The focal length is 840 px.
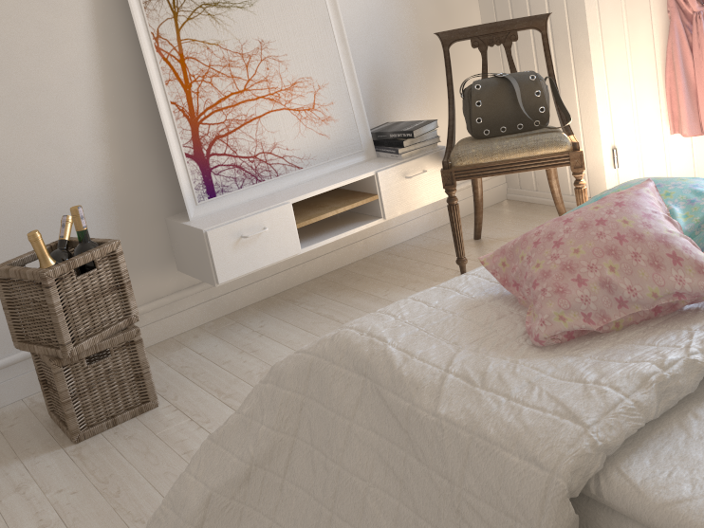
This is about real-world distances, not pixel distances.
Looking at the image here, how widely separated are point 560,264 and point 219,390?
1.50 m

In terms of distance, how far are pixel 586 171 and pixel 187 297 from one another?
179 centimetres

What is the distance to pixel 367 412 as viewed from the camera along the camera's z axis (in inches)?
59.7

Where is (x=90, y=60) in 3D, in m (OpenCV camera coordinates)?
(-0.91, -0.70, 2.84)

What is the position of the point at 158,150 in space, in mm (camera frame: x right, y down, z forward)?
(-708, -417, 3037)

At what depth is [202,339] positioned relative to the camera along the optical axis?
311cm

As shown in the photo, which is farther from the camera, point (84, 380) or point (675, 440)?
point (84, 380)

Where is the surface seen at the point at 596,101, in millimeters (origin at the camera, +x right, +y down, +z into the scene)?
(1024, -679, 3467)

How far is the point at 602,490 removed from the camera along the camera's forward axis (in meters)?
1.13

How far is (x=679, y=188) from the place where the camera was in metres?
1.70

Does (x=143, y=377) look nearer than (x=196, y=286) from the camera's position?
Yes

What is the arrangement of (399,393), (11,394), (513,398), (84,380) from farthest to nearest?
(11,394) > (84,380) > (399,393) > (513,398)

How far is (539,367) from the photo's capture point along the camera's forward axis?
1339 mm

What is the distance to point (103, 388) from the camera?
280 cm

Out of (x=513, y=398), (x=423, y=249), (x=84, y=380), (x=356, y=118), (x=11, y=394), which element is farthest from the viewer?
(x=423, y=249)

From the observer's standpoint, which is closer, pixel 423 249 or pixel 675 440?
pixel 675 440

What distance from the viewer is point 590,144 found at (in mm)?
3573

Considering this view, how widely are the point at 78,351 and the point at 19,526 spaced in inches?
19.5

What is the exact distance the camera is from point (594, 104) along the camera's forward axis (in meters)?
3.48

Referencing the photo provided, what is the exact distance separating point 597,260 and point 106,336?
5.24ft

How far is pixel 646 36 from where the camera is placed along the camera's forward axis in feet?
11.0

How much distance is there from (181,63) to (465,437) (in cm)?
207

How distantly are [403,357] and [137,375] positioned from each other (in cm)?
136
